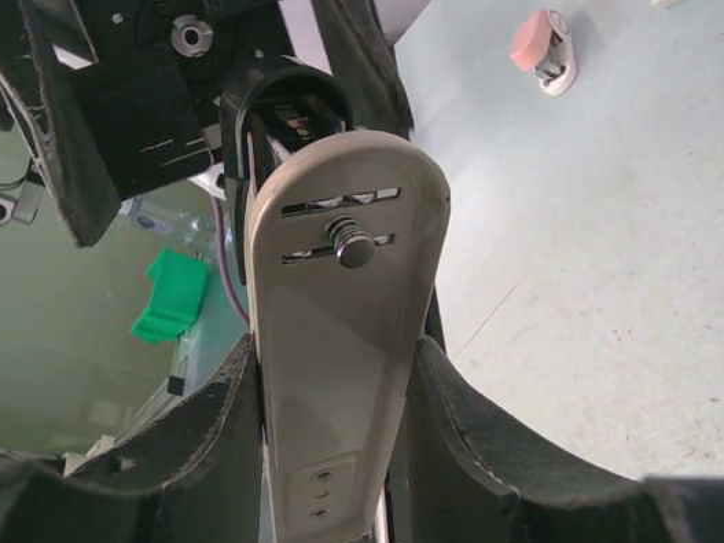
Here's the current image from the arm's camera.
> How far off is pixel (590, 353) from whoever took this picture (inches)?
Maybe 13 in.
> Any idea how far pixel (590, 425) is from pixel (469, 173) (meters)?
Looks like 0.24 m.
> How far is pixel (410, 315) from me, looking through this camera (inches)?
Roughly 5 in.
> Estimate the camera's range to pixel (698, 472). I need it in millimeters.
The camera is 269 mm from pixel (698, 472).
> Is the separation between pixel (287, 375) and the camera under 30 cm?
Yes
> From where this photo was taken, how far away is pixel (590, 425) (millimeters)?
323 mm or so.
